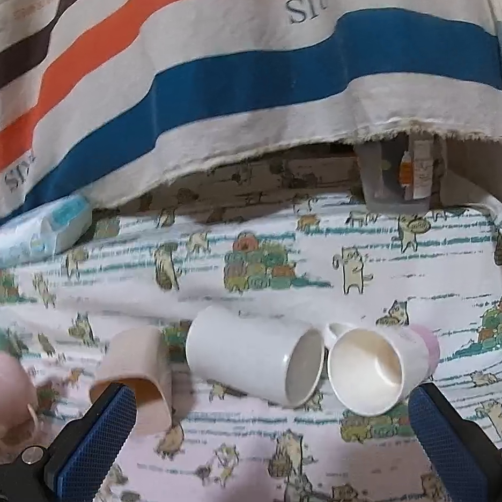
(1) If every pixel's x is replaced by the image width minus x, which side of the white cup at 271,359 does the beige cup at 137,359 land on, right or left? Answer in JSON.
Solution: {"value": "right"}
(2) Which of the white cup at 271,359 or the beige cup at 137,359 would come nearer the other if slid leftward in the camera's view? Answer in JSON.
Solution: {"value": "the white cup"}
